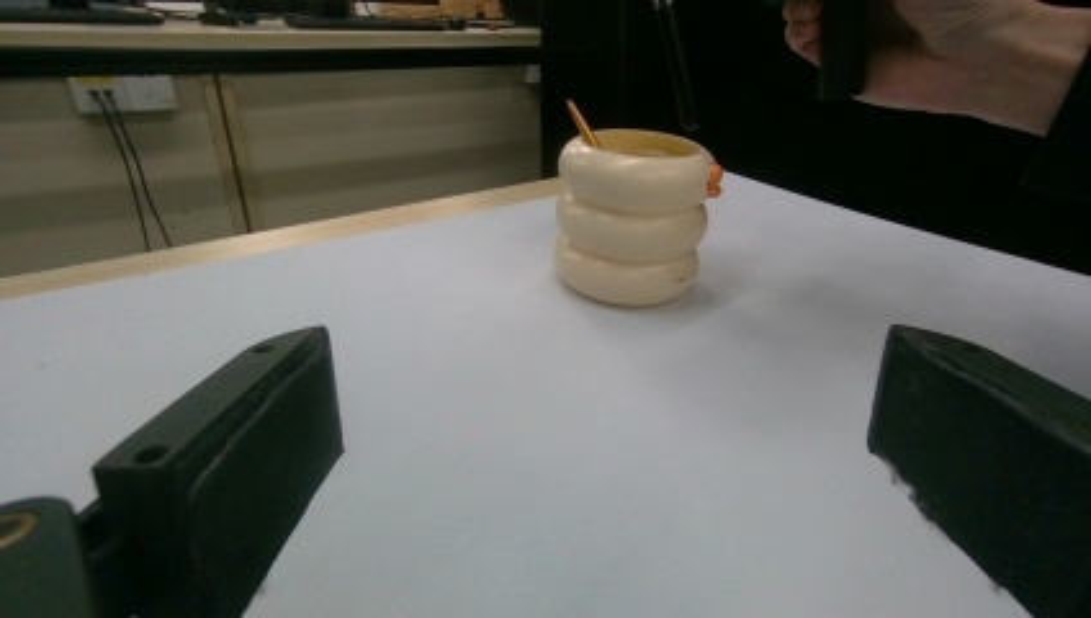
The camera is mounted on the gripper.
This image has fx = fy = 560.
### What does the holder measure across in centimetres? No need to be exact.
10 cm.

